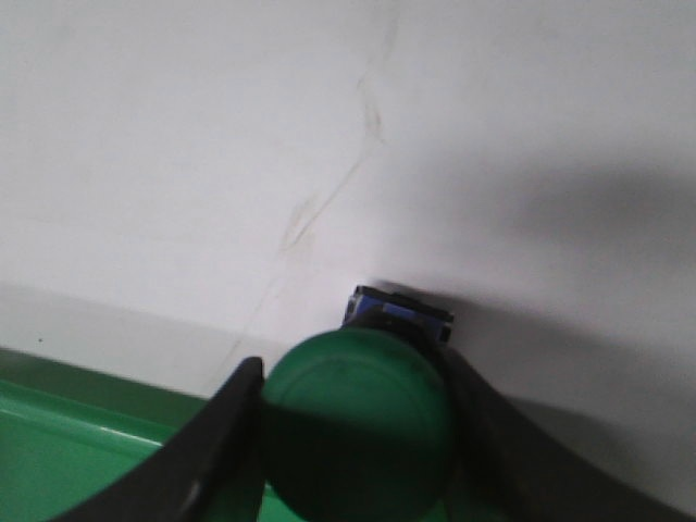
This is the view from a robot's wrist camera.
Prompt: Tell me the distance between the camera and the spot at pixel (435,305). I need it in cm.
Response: roughly 17.2 cm

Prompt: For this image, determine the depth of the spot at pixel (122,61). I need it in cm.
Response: roughly 18.9 cm

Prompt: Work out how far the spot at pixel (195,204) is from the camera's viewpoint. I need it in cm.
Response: roughly 18.6 cm

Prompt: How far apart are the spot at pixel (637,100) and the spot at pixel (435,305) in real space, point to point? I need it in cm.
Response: roughly 8.5 cm

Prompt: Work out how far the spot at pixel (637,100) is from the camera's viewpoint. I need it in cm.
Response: roughly 15.9 cm

